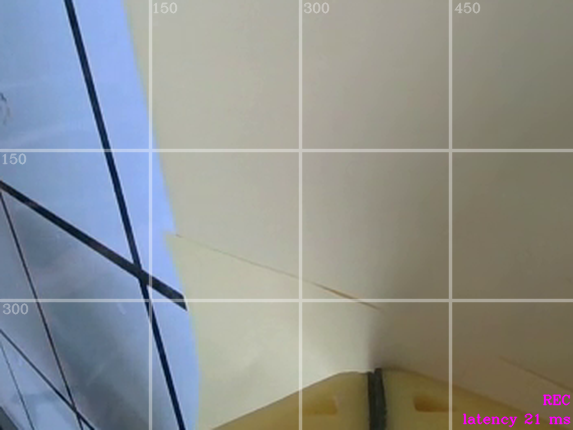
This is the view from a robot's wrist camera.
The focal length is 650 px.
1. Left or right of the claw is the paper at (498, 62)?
right
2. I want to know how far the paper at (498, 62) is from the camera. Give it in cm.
6.1 centimeters
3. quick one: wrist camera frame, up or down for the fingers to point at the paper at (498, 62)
up
